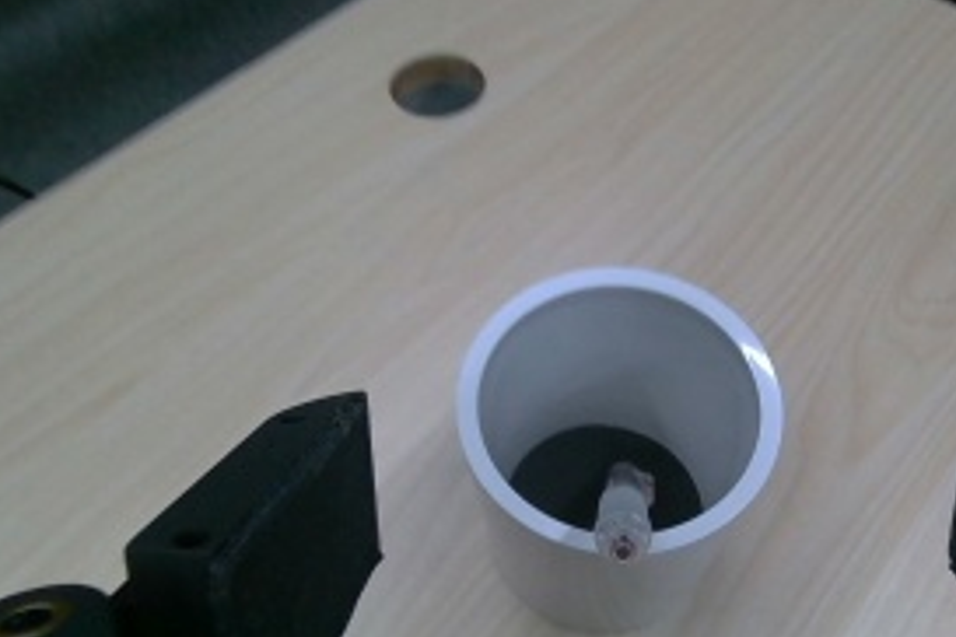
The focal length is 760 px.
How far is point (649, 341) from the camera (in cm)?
23.7
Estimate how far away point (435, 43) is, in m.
0.407
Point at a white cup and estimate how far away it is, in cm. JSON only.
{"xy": [618, 351], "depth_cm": 24.3}
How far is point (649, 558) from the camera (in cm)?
18.4
